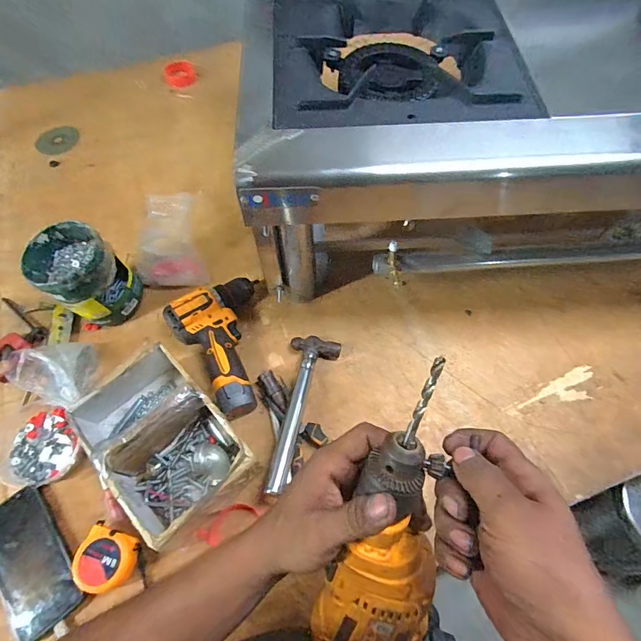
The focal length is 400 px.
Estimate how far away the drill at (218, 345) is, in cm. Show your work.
Edges: (231, 279), (231, 420)
Actual size across the view ≈ 21.4 cm
Size in the image = 420 − 279 = 141 px
Distance = focal length × actual size / size in the image = 400 × 21.4 / 141 = 60.7 cm
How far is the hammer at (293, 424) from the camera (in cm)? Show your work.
Edges: (318, 337), (266, 496)
Actual size across the view ≈ 23.8 cm
Size in the image = √((318 − 266)² + (496 − 337)²) = 167 px
Distance = focal length × actual size / size in the image = 400 × 23.8 / 167 = 57.0 cm
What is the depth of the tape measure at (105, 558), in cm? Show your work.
Edges: (119, 530), (89, 594)
Actual size across the view ≈ 8.6 cm
Size in the image = √((119 − 89)² + (594 − 530)²) = 71 px
Distance = focal length × actual size / size in the image = 400 × 8.6 / 71 = 48.5 cm
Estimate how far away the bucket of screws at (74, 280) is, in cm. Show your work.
Edges: (32, 237), (139, 307)
Actual size across the view ≈ 19.7 cm
Size in the image = √((139 − 32)² + (307 − 237)²) = 128 px
Distance = focal length × actual size / size in the image = 400 × 19.7 / 128 = 61.6 cm
